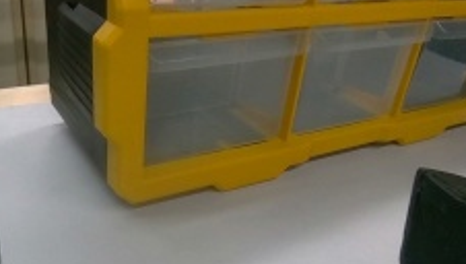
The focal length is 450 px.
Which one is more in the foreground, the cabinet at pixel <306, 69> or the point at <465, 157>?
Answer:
The cabinet at pixel <306, 69> is closer to the camera.
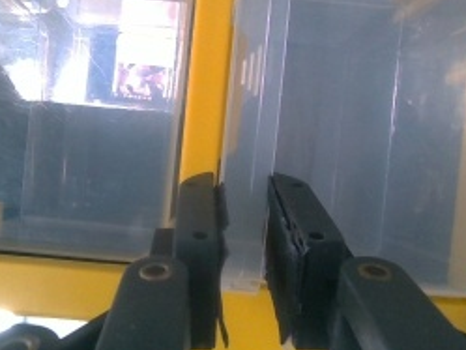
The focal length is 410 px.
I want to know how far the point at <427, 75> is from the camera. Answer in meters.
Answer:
It's roughly 0.127 meters from the lens.
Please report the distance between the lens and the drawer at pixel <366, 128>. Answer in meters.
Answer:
0.125 meters from the camera.
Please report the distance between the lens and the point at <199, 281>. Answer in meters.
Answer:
0.076 meters.
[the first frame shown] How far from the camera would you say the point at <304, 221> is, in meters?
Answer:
The camera is 0.291 meters from the point at <304, 221>.
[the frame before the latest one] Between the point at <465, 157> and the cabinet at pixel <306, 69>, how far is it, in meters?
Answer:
0.178 meters or so.
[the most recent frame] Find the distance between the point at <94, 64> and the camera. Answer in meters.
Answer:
The point at <94, 64> sits about 0.129 meters away.
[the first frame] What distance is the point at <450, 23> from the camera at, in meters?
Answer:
I'd estimate 0.383 meters.
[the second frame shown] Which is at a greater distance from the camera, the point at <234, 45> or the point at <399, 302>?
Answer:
Probably the point at <234, 45>.
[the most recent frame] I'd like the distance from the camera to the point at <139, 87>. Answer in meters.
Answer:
Around 0.131 meters.
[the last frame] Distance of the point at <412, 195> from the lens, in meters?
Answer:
Around 0.123 meters.
